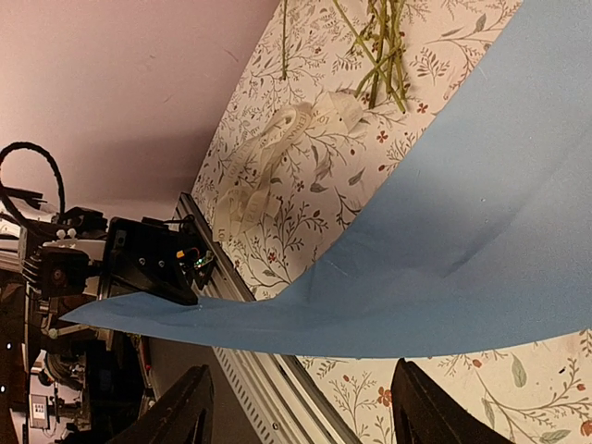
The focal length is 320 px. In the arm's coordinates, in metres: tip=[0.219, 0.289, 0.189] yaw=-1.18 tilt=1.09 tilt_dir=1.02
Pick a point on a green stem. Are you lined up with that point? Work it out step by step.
Green stem: pixel (358, 39)
Spot straight below the gripper: (476, 339)
Gap right in the image ≈ -0.057 m
Gap up in the image ≈ 0.368 m
Image right, in the arm's axes = (cos(yaw), sin(yaw)) = (cos(-1.18), sin(-1.18)) = (0.381, -0.925)
Image up, in the arm's axes = (-sin(yaw), cos(yaw)) = (0.925, 0.381)
Move = gap right × image right + gap up × image up = -0.057 × (0.381, -0.925) + 0.368 × (0.925, 0.381) = (0.319, 0.193) m
Goal = tip + move = (0.219, 0.289) + (0.319, 0.193) = (0.538, 0.482) m
Distance to move = √(0.319² + 0.193²) = 0.373 m
Lined up (within 0.02 m)? 0.373 ≥ 0.02, so no
